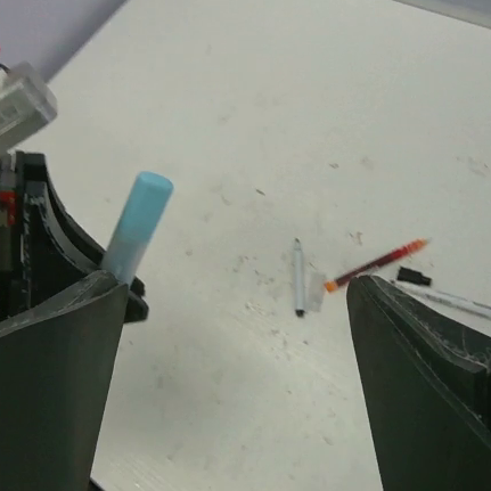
Input: Should a centred tool travel towards or away from the left side of the frame to grab the red translucent stick pen at (416, 245)?
Output: away from
Input: To move the white pen at (480, 309) away from the middle of the image, do I slide it left or right?
Output: right
Input: Does the right side of the frame lie nearer to the white pen at (480, 309) than the left side does?
Output: yes
Input: Which way, right or left, would the red translucent stick pen at (416, 245) travel in the picture if someone kicked it straight away from the grey-white pen at (299, 254)?
Output: right
